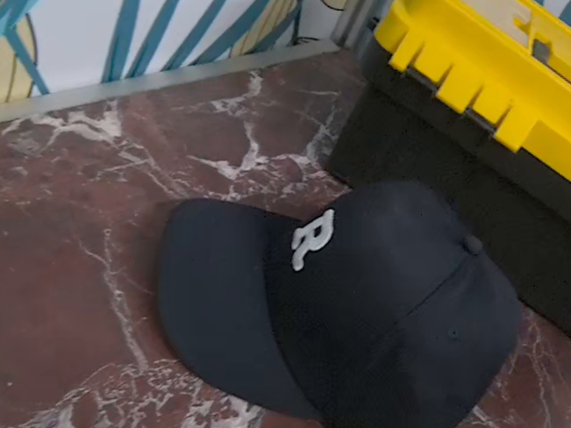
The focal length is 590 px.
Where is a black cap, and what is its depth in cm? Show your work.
Pixel: (346, 319)
Edges: (167, 337), (518, 304)
Span in the image = sqrt((518 - 167)^2 + (337 - 304)^2) = 353 px
Real span ≈ 22.7 cm
Depth = focal length * real span / span in the image = 590 * 22.7 / 353 = 37.9 cm
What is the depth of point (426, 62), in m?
0.450
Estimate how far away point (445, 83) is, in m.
0.453
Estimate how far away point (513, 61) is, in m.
0.449
